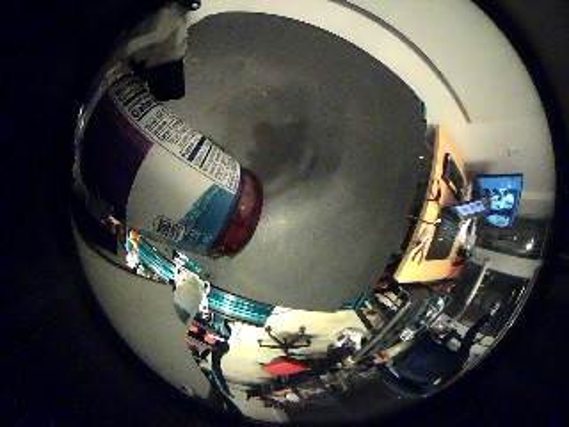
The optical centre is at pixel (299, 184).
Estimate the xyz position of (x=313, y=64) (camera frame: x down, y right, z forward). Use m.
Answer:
(-0.338, 0.013, 0.322)

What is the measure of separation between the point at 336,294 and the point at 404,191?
363 mm

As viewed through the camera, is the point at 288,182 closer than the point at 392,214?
Yes

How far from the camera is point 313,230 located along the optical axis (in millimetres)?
296

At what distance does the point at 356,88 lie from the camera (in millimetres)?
346

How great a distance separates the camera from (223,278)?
0.240 m

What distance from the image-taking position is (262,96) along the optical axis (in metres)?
0.286

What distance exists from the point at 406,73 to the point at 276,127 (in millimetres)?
574

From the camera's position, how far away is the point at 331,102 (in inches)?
12.77

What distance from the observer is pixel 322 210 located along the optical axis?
11.91 inches

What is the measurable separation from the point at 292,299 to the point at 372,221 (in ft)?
0.976

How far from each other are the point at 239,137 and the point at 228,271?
0.311 metres

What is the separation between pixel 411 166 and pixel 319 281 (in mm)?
442

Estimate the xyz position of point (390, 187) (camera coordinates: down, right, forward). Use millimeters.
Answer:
(24, 230, 349)

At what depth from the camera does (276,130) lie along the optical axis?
0.289 meters

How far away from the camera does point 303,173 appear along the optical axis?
0.298m

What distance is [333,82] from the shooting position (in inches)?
12.99

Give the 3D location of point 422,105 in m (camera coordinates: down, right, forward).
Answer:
(-0.320, 0.492, 0.423)

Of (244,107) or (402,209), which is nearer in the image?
(244,107)

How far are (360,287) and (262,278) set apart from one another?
0.281 m

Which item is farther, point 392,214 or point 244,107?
point 392,214
